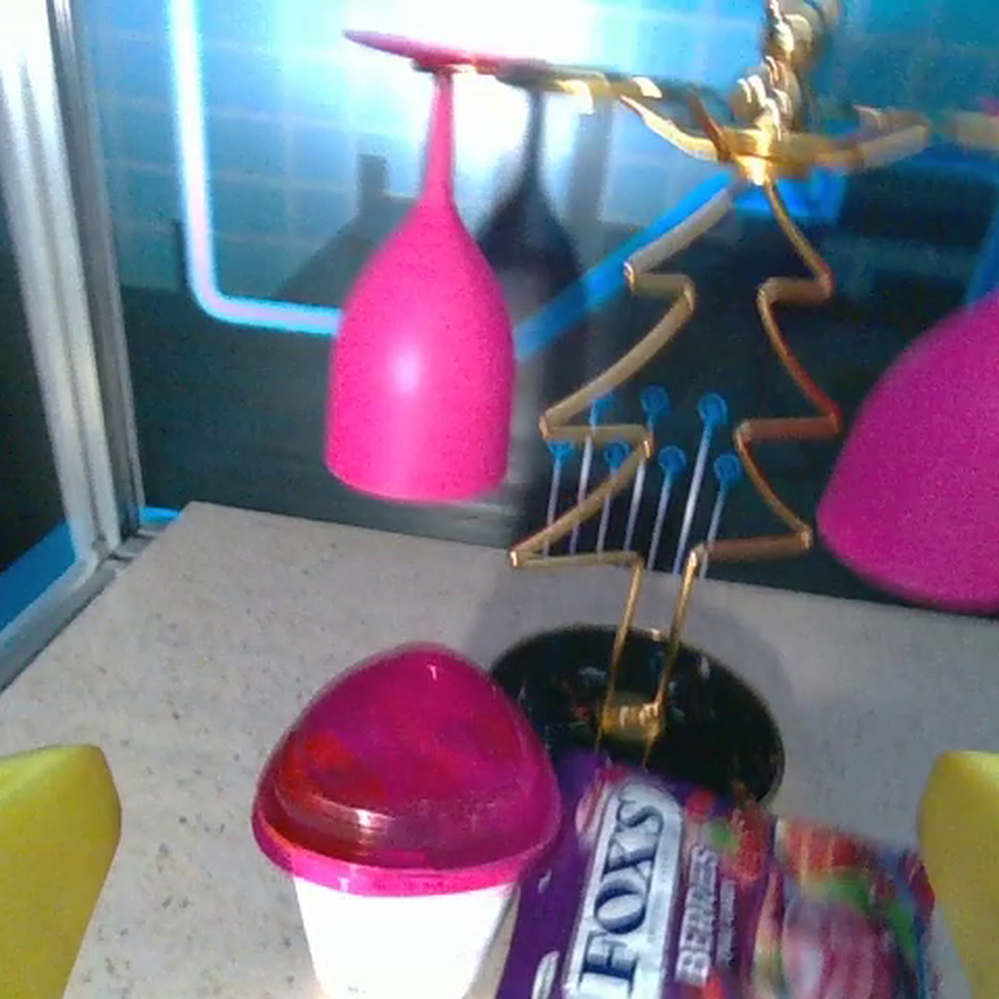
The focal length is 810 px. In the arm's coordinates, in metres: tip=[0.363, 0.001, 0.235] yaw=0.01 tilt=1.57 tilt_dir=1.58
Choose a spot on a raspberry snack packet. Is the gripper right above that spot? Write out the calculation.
Raspberry snack packet: pixel (673, 893)
Where the gripper would land: below the picture
Gap right in the picture ≈ 0.079 m
Gap up in the picture ≈ 0.135 m
Picture right, in the arm's axes = (cos(yaw), sin(yaw)) = (cos(0.01), sin(0.01)) = (1.000, 0.010)
Picture up, in the arm's axes = (-sin(yaw), cos(yaw)) = (-0.010, 1.000)
Move = gap right * picture right + gap up * picture up = 0.079 * (1.000, 0.010) + 0.135 * (-0.010, 1.000) = (0.078, 0.136) m
Target = tip + move = (0.363, 0.001) + (0.078, 0.136) = (0.441, 0.137) m
Length of the move = sqrt(0.078^2 + 0.136^2) = 0.157 m
Lined up (within 0.02 m)? 0.157 >= 0.02, so no
